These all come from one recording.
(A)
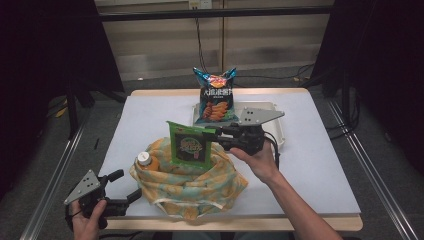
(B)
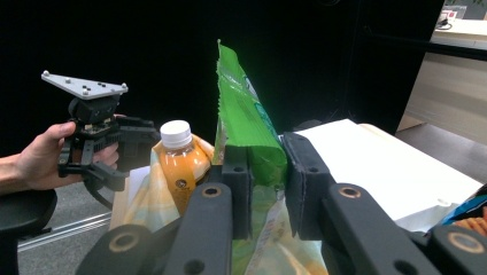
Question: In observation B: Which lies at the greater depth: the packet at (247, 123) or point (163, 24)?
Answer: point (163, 24)

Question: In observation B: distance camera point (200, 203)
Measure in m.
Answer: 0.066

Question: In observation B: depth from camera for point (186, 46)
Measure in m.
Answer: 1.164

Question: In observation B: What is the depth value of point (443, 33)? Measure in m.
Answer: 1.218

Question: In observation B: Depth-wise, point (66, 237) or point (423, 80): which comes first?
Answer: point (66, 237)

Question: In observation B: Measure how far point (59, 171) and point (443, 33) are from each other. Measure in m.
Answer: 1.615

